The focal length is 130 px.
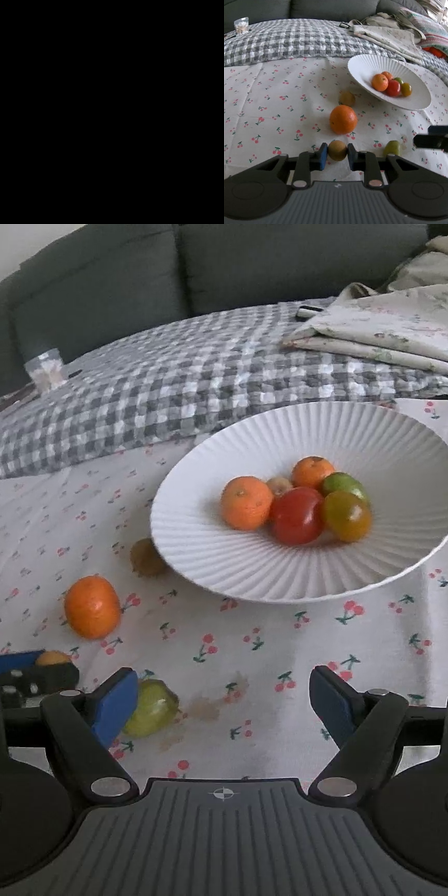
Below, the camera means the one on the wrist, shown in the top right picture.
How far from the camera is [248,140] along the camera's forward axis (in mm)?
166

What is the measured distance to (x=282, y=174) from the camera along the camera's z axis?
0.242ft

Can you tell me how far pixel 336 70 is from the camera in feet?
1.029

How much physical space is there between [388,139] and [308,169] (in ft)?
0.537

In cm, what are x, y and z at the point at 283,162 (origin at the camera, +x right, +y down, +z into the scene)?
(-3.9, 3.7, 8.4)

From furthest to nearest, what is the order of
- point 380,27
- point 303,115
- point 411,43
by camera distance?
point 380,27
point 411,43
point 303,115

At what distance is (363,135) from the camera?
20.1 cm

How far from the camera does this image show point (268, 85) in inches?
9.94

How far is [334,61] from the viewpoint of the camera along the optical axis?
1.119ft

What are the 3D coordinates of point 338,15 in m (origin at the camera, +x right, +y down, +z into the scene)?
(0.010, -0.612, 0.646)

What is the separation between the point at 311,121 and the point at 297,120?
0.025 m

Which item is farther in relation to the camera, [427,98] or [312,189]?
[427,98]

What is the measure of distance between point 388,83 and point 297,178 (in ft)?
0.854

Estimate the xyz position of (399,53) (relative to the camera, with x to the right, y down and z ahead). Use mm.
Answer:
(235, -221, 404)

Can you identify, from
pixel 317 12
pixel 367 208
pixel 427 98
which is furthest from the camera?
pixel 317 12

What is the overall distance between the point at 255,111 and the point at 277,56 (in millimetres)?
193

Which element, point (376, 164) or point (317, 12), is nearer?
point (376, 164)

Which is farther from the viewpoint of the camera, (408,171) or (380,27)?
(380,27)

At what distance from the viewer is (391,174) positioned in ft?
0.238

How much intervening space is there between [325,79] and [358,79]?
8.2 cm

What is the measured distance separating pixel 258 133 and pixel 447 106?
0.484m

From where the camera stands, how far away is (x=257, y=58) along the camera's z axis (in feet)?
0.990

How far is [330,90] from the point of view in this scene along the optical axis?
25.8cm
